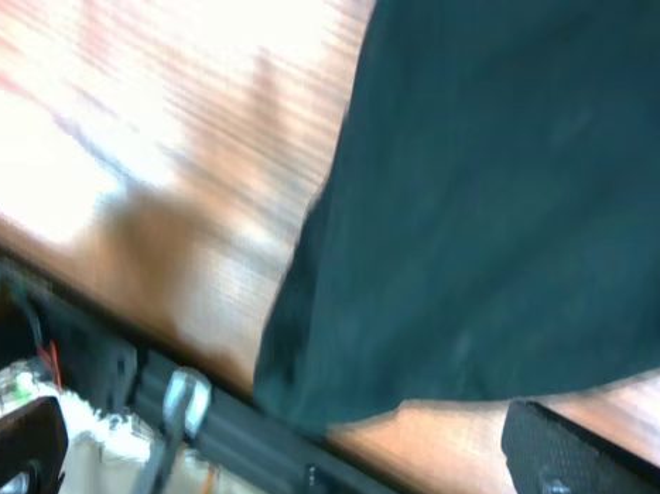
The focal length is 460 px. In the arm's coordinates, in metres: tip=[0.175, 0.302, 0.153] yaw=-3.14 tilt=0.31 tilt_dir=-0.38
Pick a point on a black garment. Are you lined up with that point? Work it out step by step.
Black garment: at (522, 260)
Going straight down, the gripper lands at: (370, 255)
Gap right in the picture ≈ 0.060 m
Gap up in the picture ≈ 0.004 m
Picture right, in the arm's axes = (cos(yaw), sin(yaw)) = (cos(-3.14), sin(-3.14)) = (-1.000, -0.002)
Picture up, in the arm's axes = (-sin(yaw), cos(yaw)) = (0.002, -1.000)
Move = gap right × picture right + gap up × picture up = 0.060 × (-1.000, -0.002) + 0.004 × (0.002, -1.000) = (-0.060, -0.004) m
New position = tip + move = (0.175, 0.302) + (-0.060, -0.004) = (0.115, 0.298) m
Length of the move = √((-0.060)² + (-0.004)²) = 0.060 m
Lined up (within 0.02 m)? 0.060 ≥ 0.02, so no
